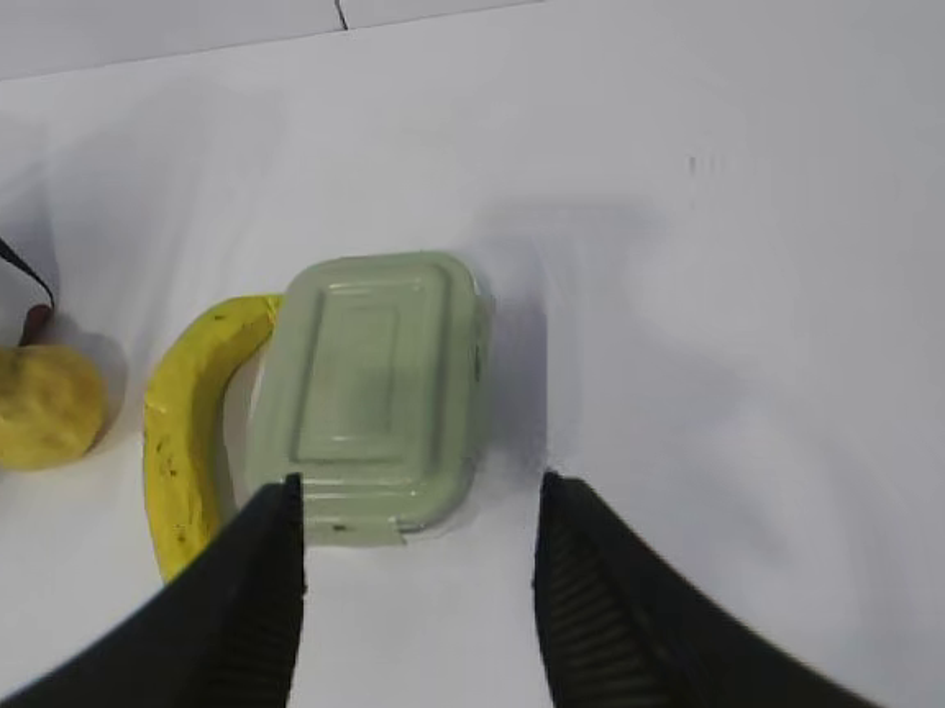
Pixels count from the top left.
Distance from the claw tips to the pear located at (31,402) is estimated at thirty-seven centimetres.
